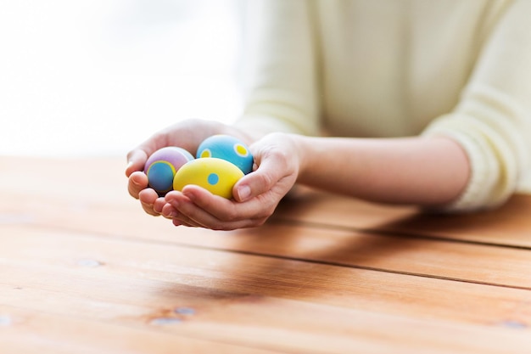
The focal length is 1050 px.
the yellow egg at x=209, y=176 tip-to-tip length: 2.1 in.
